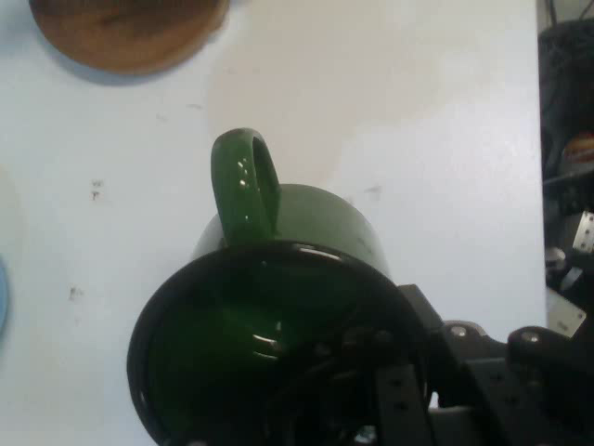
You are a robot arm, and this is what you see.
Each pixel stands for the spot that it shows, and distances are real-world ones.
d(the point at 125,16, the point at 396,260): 10.2 inches.
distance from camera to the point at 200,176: 15.8 inches.
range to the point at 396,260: 15.1 inches.
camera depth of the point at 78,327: 15.9 inches.
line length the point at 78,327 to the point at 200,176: 5.5 inches.
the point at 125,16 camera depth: 15.9 inches.
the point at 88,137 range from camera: 16.3 inches.
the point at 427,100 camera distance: 15.3 inches.
